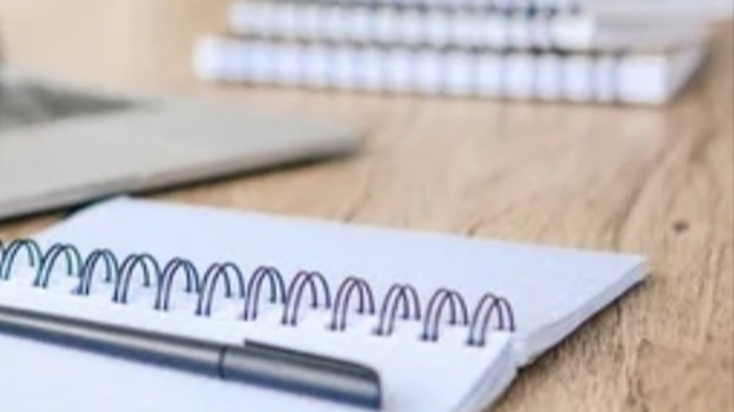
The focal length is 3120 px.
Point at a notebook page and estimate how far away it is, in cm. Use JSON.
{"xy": [377, 260], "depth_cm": 106.2}
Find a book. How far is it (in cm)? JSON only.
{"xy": [452, 69], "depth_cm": 138.6}
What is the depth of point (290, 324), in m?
0.97
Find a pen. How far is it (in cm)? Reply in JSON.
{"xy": [183, 353], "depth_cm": 94.1}
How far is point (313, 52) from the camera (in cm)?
141.2
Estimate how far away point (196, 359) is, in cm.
93.8
